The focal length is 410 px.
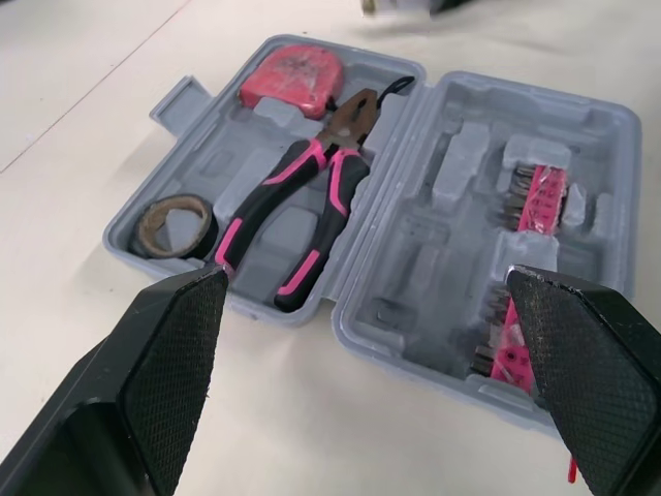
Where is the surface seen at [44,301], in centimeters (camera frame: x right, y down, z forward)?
(-15.1, 3.0, 21.0)

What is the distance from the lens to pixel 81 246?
228 millimetres

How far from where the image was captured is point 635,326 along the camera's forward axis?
0.218 ft

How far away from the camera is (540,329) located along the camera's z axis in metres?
0.087

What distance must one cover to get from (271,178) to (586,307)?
18.3 cm

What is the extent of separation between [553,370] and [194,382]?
7.2cm

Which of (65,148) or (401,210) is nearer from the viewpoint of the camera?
(401,210)

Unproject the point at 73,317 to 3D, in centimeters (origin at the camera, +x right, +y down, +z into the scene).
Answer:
(-13.2, 3.7, 20.4)

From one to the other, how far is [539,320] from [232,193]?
17.9cm

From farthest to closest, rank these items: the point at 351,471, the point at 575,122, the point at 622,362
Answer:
the point at 575,122 > the point at 351,471 > the point at 622,362

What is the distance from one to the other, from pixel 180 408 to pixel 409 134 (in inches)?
8.12

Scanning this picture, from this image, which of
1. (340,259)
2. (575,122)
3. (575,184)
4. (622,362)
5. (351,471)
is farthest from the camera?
(575,122)

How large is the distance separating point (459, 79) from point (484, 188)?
0.084 meters

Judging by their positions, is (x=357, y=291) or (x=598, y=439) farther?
(x=357, y=291)

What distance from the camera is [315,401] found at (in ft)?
0.588

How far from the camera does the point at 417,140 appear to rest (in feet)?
0.775

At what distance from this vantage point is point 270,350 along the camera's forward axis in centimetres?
19.2

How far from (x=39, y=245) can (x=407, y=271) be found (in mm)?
207

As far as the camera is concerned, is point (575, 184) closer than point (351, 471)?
No

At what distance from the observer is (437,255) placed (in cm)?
20.7

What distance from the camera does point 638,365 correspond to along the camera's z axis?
2.37 inches

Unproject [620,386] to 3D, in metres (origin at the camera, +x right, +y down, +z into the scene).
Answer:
(0.045, 0.022, 0.063)

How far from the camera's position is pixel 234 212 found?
22.0 cm
